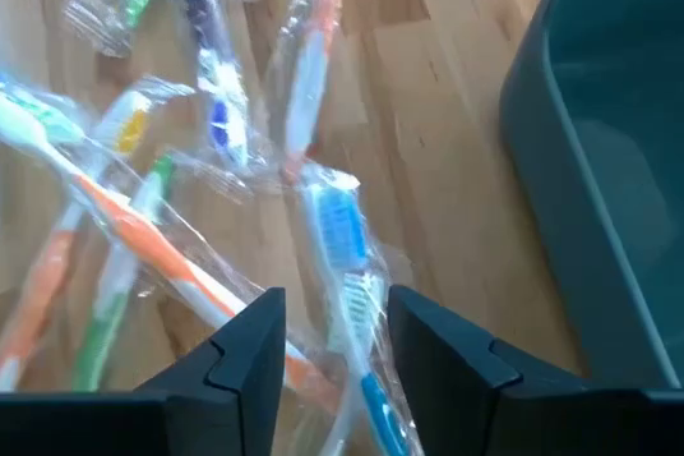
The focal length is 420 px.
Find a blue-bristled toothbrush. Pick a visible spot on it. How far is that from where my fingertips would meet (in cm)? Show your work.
Where the fingertips would meet: pixel (344, 300), depth ≈ 10.9 cm
Blue-bristled toothbrush: pixel (217, 68), depth ≈ 18.4 cm
Ahead = object depth - fingertip depth = 18.4 - 10.9 = 7.5 cm
Right of the fingertips ≈ -4.9 cm
Down from the fingertips ≈ -9.0 cm
Total distance = √(ahead² + right² + down²) = √(7.5² + (-4.9)² + (-9.0)²) = 12.7 cm
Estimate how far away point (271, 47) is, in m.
0.19
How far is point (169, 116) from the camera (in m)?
0.18
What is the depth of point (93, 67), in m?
0.19
